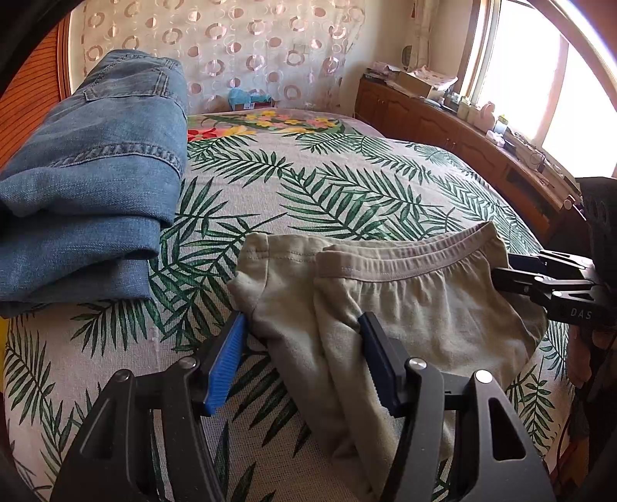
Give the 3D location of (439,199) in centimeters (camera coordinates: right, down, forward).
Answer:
(16.2, -7.0, 24.3)

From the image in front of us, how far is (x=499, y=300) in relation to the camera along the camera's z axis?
0.447 feet

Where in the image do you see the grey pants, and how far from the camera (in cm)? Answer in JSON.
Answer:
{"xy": [385, 305], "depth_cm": 12.7}

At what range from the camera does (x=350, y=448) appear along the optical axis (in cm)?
8.0

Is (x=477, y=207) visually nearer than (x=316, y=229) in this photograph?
No

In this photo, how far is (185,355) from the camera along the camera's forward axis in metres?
0.107

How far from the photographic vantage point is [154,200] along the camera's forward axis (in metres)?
0.101

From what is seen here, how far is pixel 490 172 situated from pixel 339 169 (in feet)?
4.261

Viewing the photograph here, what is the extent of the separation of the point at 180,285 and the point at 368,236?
14.0 centimetres

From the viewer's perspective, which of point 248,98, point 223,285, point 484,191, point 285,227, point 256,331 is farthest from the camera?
point 248,98

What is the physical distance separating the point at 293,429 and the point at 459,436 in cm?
7.4

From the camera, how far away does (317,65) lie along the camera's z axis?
1446 mm

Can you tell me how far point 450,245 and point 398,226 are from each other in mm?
52

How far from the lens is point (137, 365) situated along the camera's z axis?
0.097 meters

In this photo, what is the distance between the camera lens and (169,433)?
4.2 centimetres

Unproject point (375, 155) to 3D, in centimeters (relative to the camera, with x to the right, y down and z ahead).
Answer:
(9.8, -13.9, 28.7)

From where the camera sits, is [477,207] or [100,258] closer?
[100,258]

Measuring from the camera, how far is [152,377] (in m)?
0.068
